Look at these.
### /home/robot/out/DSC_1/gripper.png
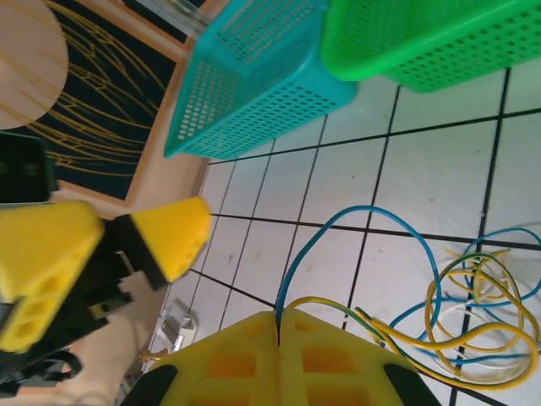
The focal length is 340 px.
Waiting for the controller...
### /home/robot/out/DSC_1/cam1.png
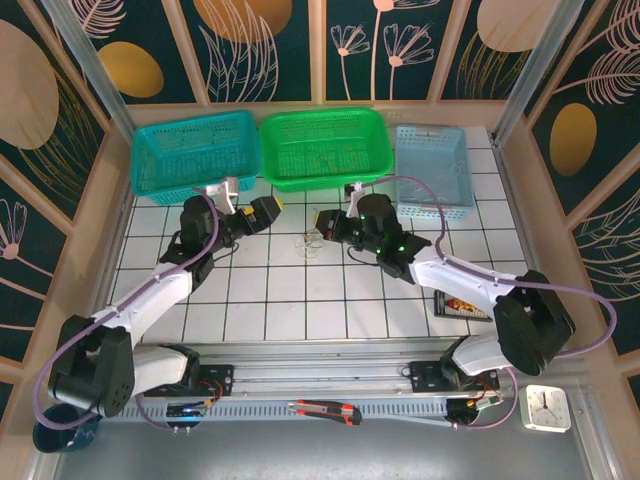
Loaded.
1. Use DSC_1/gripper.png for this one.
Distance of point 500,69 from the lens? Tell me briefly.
Its depth is about 26.4 centimetres.
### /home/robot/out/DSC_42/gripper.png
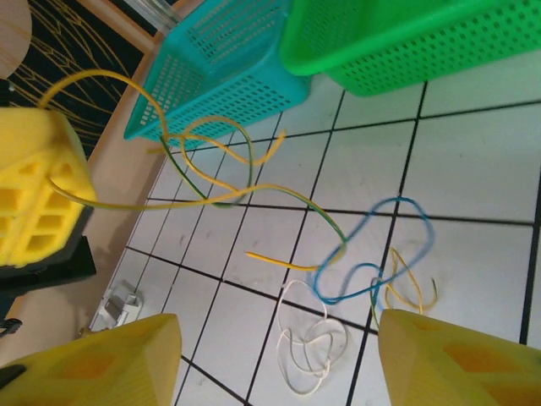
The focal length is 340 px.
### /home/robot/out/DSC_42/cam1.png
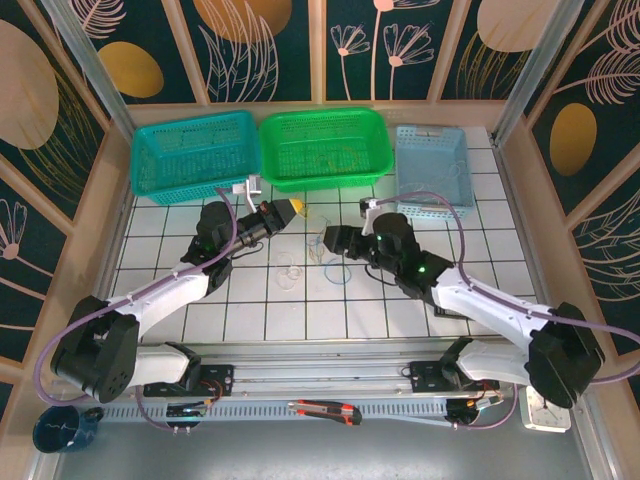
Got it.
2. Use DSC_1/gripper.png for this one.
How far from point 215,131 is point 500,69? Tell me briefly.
Just about 32.4 centimetres.
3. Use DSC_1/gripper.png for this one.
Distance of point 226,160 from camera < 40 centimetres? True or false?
false
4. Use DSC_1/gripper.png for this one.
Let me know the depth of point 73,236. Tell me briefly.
It's roughly 12.4 centimetres from the lens.
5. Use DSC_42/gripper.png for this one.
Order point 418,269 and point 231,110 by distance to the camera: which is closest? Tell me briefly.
The closer one is point 418,269.
